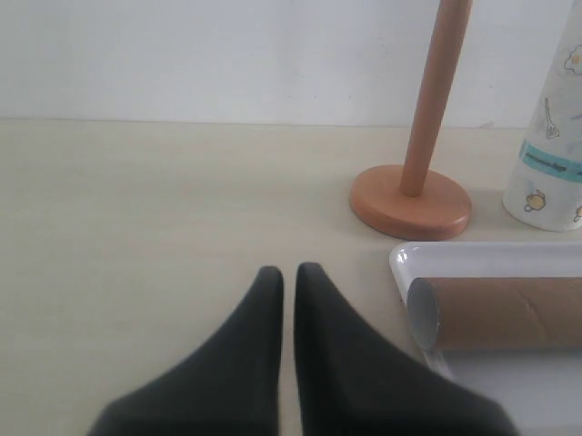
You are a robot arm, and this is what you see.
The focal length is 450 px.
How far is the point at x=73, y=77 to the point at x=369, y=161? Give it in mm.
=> About 427 mm apart.
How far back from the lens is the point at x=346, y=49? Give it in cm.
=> Looks like 63 cm.
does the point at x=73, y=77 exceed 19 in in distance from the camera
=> yes
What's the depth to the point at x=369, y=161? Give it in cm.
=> Close to 60 cm.
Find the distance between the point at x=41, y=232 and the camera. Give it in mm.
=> That's 437 mm.
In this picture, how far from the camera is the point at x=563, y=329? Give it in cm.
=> 31 cm.
